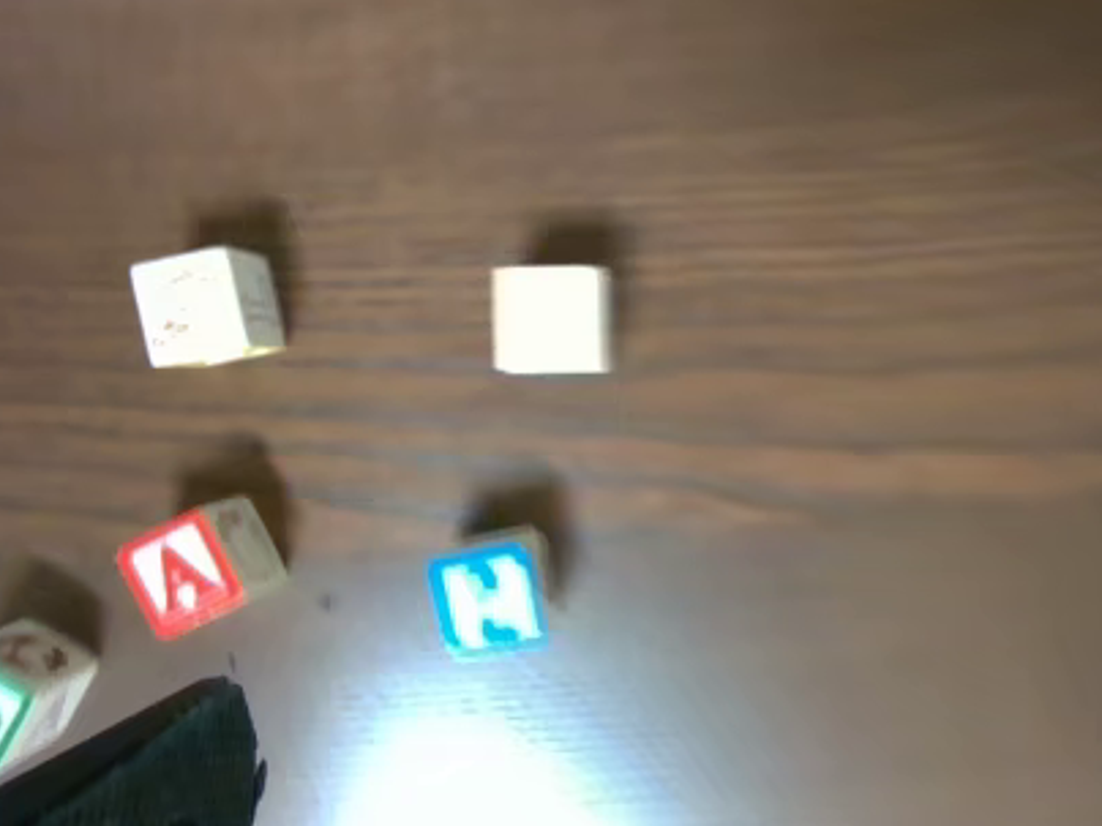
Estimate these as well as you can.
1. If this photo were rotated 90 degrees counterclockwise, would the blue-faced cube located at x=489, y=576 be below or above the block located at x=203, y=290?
Above.
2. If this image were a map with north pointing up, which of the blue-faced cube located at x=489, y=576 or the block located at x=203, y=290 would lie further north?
The block.
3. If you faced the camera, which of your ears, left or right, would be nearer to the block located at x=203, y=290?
Right.
